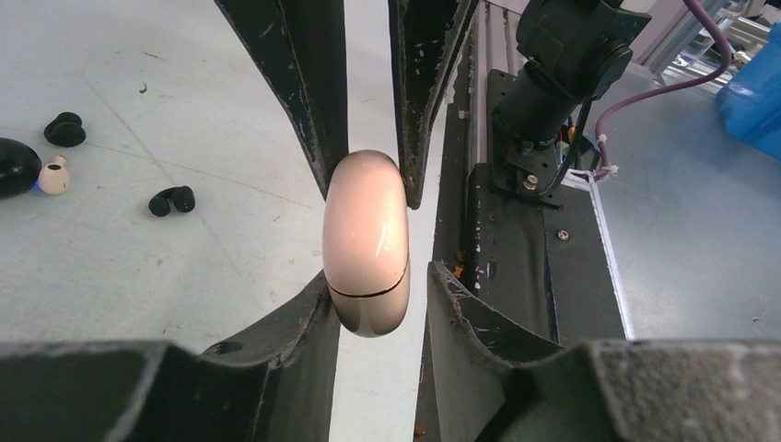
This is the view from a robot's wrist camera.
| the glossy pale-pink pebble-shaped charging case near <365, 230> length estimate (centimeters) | 5 |
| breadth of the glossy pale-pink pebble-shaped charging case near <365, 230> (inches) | 1 |
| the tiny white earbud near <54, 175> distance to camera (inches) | 9 |
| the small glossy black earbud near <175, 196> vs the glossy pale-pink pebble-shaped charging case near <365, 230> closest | glossy pale-pink pebble-shaped charging case |
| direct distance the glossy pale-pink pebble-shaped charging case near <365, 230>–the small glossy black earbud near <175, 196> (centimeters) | 20 |
